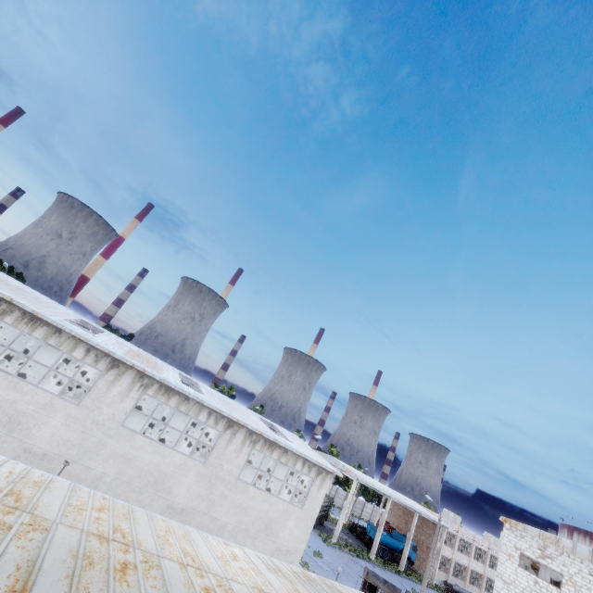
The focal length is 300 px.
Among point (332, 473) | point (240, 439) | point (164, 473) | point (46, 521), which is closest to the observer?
point (46, 521)

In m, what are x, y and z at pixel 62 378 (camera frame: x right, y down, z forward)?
(-33.02, 11.57, 41.84)

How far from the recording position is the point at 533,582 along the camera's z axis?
23219mm

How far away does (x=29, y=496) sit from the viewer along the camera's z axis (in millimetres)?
6379

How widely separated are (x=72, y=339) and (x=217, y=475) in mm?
11850

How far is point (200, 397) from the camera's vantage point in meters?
19.0

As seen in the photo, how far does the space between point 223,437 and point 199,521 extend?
186 inches

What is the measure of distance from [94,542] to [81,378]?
96.3 ft

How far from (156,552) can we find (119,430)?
12.4 m

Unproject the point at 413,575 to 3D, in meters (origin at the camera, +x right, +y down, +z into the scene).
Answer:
(17.04, 40.60, 43.09)

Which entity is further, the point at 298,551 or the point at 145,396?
the point at 145,396

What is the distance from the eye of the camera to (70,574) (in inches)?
181

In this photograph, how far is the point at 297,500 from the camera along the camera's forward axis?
77.2 feet

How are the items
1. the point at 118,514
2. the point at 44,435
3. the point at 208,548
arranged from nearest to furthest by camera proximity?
the point at 118,514 → the point at 208,548 → the point at 44,435

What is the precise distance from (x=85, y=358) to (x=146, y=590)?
583 inches

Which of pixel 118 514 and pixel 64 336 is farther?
pixel 64 336

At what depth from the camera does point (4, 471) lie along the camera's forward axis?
697cm

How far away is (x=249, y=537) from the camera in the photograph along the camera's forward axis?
19.1 meters

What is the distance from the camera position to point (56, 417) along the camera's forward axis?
15.6 m

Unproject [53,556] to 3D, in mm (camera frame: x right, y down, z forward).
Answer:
(-3948, 4218, 4812)

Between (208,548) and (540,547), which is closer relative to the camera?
(208,548)

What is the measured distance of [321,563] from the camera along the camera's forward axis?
28.7 m

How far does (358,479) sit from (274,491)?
19313mm
